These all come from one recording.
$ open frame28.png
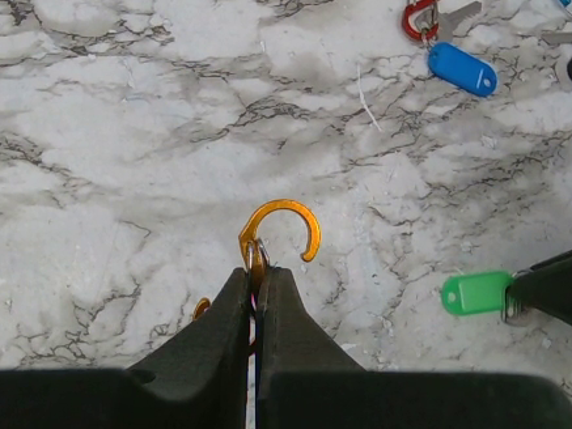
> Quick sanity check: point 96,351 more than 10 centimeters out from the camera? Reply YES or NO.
YES.
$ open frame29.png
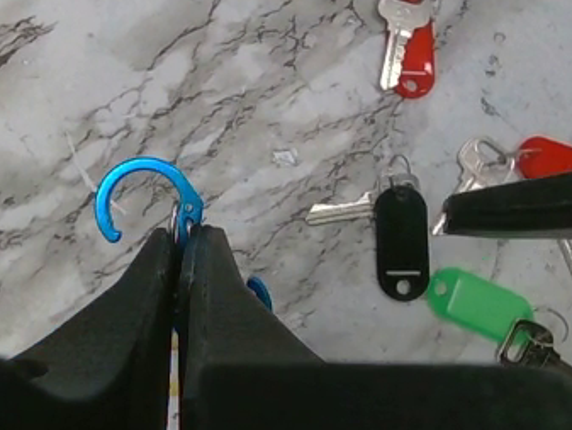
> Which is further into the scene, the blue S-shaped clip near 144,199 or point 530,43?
Point 530,43, I'd say.
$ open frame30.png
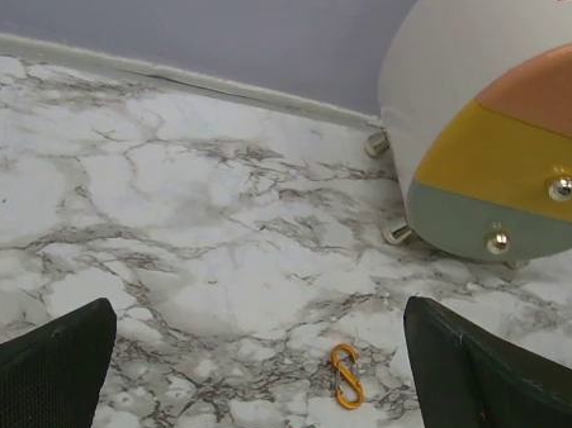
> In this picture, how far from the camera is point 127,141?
Close to 45.5 centimeters.
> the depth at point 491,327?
Looks like 47.0 centimeters.
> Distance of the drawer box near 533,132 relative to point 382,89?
They're about 17.1 centimeters apart.
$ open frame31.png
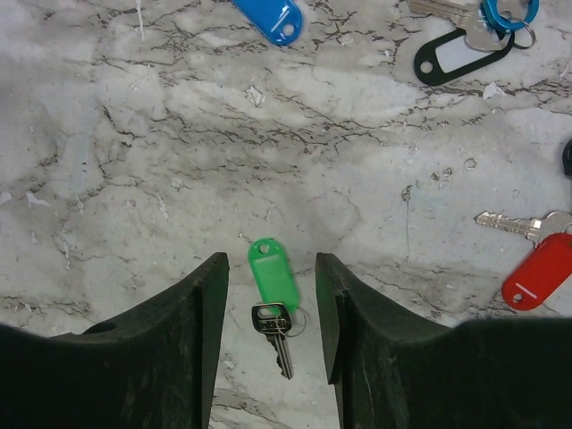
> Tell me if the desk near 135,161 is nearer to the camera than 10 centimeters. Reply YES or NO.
NO.
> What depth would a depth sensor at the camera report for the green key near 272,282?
I'd say 20.9 centimeters.
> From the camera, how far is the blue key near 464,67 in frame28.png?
Depth: 31.2 centimeters.
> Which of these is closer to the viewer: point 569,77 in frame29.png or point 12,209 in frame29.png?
Closer: point 12,209 in frame29.png
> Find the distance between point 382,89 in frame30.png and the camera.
Depth: 50.3 centimeters.
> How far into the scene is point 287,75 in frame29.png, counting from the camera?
Its depth is about 29.4 centimeters.
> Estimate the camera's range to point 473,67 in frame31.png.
It's about 17.5 centimeters away.
